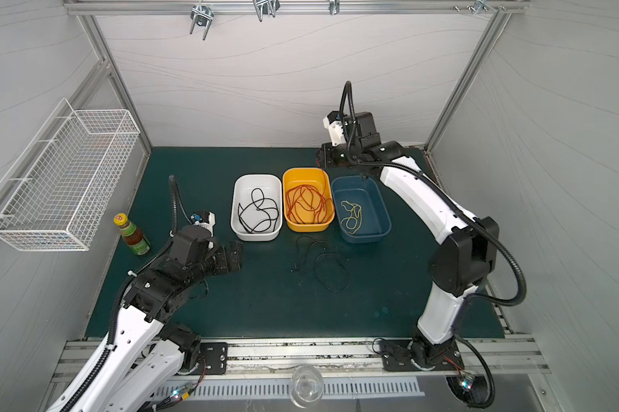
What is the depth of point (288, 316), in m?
0.822
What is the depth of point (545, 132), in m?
0.743
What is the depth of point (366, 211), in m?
1.035
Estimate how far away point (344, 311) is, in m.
0.824
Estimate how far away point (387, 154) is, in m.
0.613
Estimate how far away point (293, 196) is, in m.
1.053
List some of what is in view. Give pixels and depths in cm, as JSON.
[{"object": "tangled cable pile", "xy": [320, 256], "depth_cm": 91.9}, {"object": "white vent grille strip", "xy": [266, 388], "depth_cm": 71.1}, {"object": "metal clamp small", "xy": [334, 3], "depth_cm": 80.0}, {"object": "aluminium crossbar rail", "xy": [202, 8], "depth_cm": 79.0}, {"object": "sauce bottle yellow cap", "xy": [134, 239], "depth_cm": 85.3}, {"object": "clear glass cup front", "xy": [306, 385], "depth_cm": 64.8}]
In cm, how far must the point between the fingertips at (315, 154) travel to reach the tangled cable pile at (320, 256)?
31.8
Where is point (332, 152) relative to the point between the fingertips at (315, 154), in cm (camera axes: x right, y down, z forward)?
3.0, 0.1, -10.7
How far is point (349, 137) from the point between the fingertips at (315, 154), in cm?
19.6
